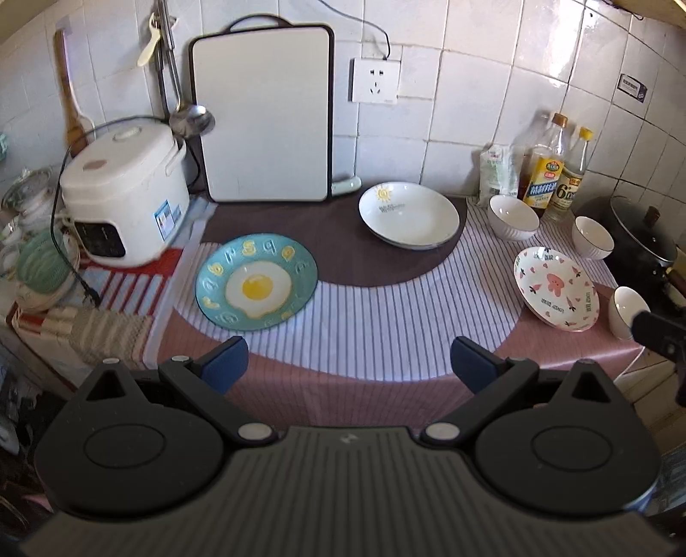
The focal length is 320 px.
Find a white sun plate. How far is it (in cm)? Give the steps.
Location: (408, 214)
Edges: (359, 198), (457, 232)
Size in pixels = √((457 - 359)² + (232 - 198)²) = 104 px
Real size ≈ 20.2 cm
Depth = focal length · real size / size in pixels = 320 · 20.2 / 104 = 62.2 cm
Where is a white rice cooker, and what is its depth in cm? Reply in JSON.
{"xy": [124, 193], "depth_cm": 41.4}
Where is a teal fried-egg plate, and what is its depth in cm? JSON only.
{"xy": [256, 282], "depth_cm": 51.2}
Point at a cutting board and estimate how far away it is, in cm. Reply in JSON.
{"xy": [263, 116], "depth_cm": 55.0}
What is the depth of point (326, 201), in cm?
66.9
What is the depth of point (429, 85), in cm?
53.9
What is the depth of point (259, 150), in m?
0.594
